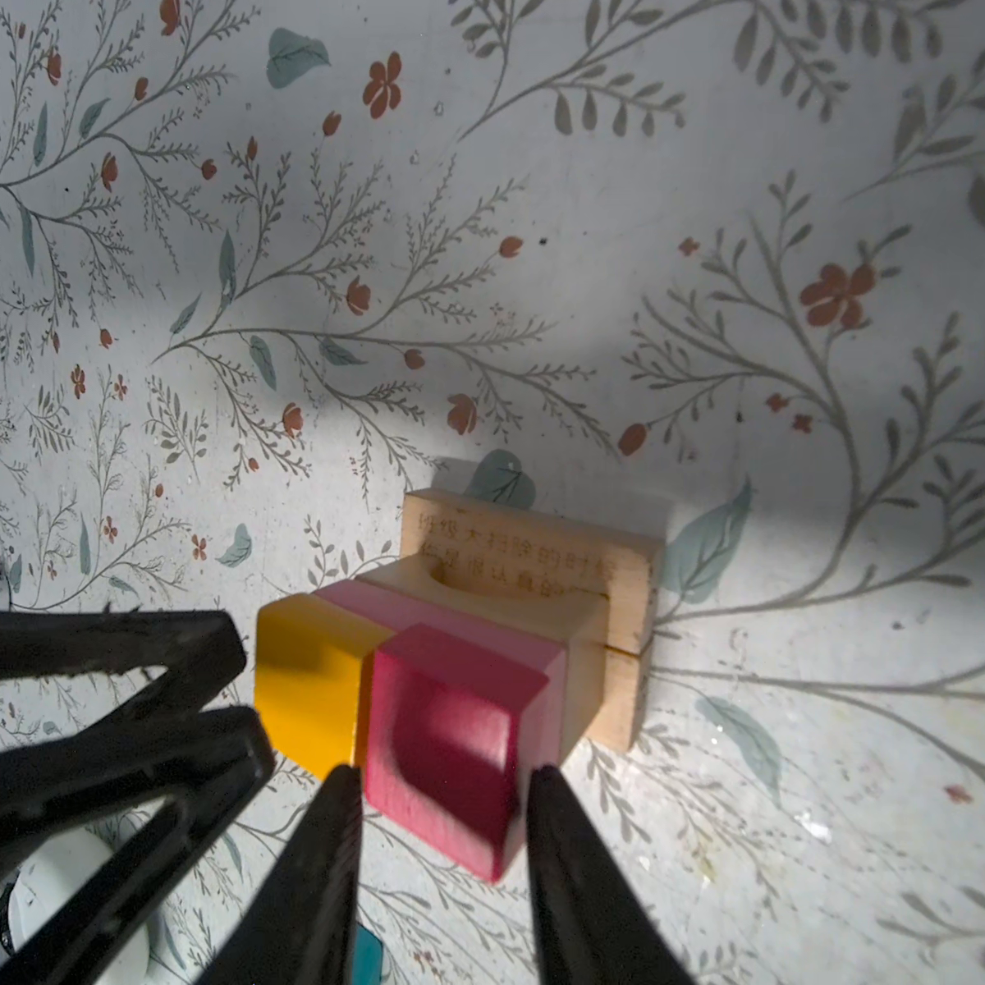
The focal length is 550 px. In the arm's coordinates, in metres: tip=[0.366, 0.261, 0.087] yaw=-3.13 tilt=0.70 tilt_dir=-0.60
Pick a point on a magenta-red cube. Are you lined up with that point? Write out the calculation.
Magenta-red cube: at (445, 723)
Where the gripper would land if it went straight down: (441, 794)
Error right in the picture ≈ 0.001 m
Error up in the picture ≈ 0.012 m
Picture right, in the arm's axes = (cos(yaw), sin(yaw)) = (cos(-3.13), sin(-3.13)) = (-1.000, -0.012)
Picture up, in the arm's axes = (-sin(yaw), cos(yaw)) = (0.012, -1.000)
Move = error right * picture right + error up * picture up = 0.001 * (-1.000, -0.012) + 0.012 * (0.012, -1.000) = (-0.001, -0.012) m
New position = tip + move = (0.366, 0.261) + (-0.001, -0.012) = (0.365, 0.249) m
Length of the move = sqrt((-0.001)^2 + (-0.012)^2) = 0.012 m
Lined up (within 0.02 m)? 0.012 < 0.02, so yes
